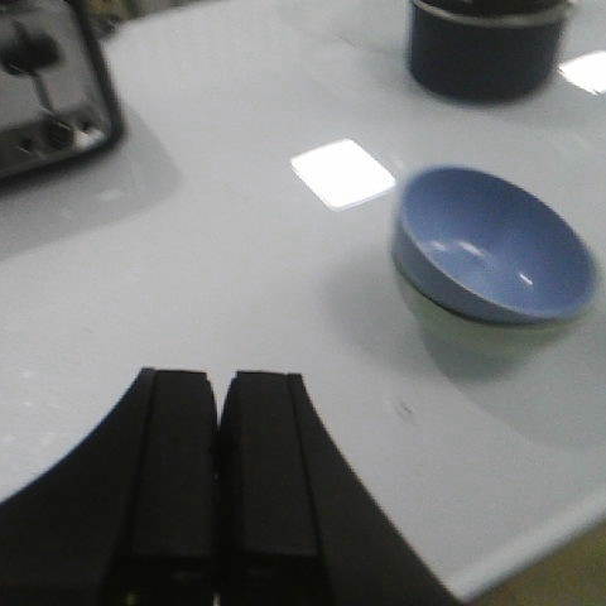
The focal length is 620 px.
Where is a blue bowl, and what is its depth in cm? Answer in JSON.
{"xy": [480, 245], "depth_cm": 47.3}
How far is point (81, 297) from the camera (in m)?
0.510
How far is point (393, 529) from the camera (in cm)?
7.5
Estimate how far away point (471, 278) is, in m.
0.465
